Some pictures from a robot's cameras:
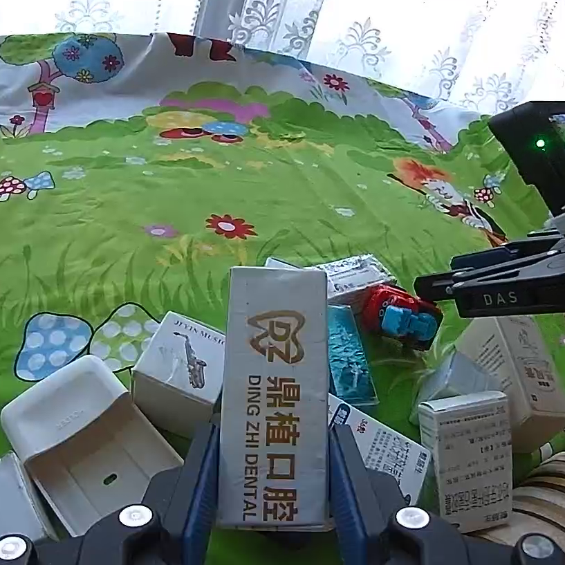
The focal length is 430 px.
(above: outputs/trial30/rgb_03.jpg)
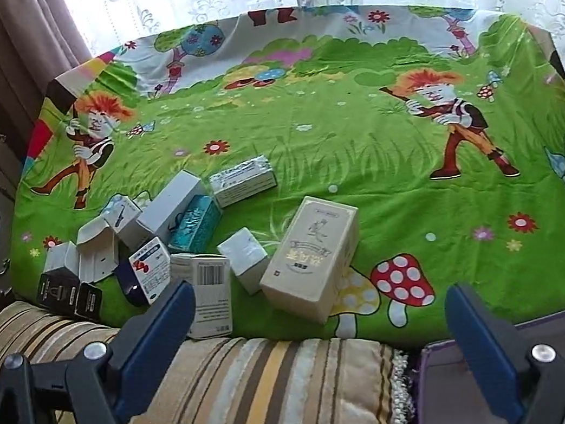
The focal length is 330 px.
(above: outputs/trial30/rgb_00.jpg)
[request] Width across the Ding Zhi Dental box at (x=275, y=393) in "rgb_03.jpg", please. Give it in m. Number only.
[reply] 0.029
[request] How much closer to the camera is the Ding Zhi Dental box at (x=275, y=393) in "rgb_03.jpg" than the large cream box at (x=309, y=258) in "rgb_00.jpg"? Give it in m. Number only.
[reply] 0.146
